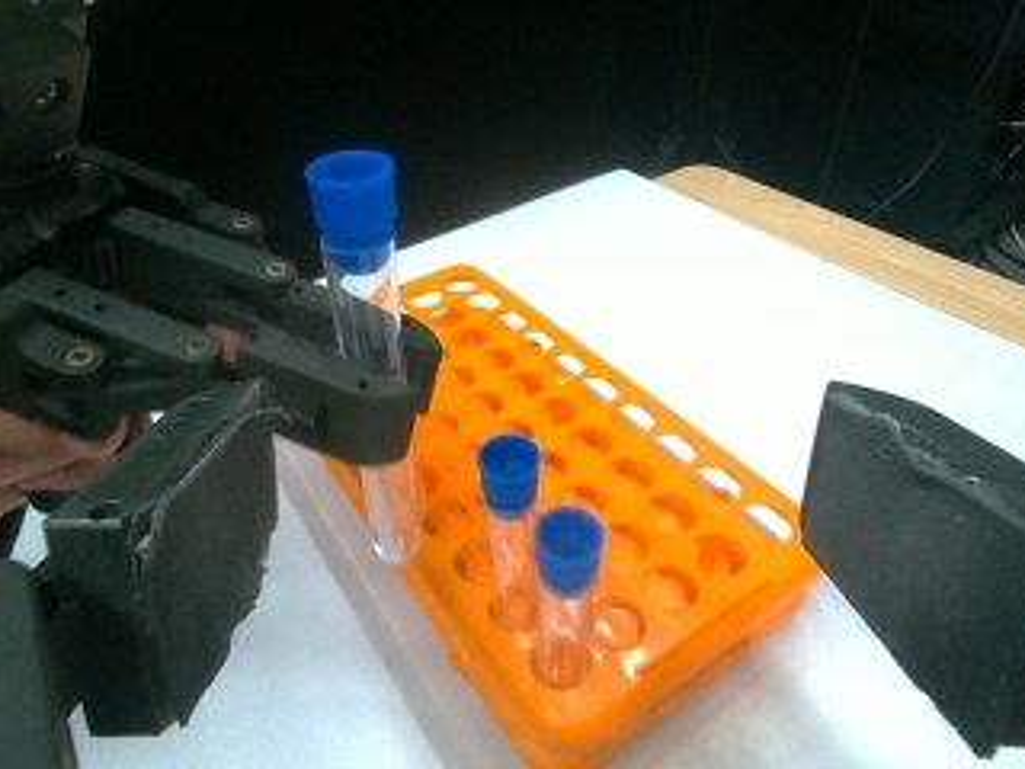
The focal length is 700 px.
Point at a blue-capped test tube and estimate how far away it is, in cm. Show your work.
Location: (568, 536)
Endpoints: (541, 596), (592, 598)
Size in the image = sqrt((592 - 541)^2 + (598 - 596)^2) = 51 px
Physical size ≈ 1.2 cm
Distance = focal length * physical size / size in the image = 700 * 1.2 / 51 = 16.5 cm
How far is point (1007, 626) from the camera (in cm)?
6.2
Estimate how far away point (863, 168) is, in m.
1.354
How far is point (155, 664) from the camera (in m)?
0.068
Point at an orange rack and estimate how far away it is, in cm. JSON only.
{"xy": [709, 575], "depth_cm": 22.7}
